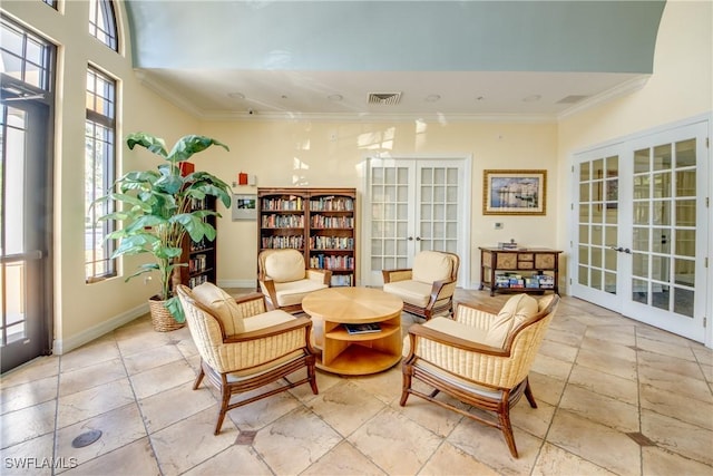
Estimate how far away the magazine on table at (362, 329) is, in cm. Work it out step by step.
Edge pixels: (345, 329), (381, 328)
Real size ~ 30.8 cm
Size in pixels = sqrt((381 - 345)**2 + (329 - 328)**2) = 36 px
Focal length ~ 280 px
Depth = focal length * real size / size in pixels = 280 * 30.8 / 36 = 239.6 cm
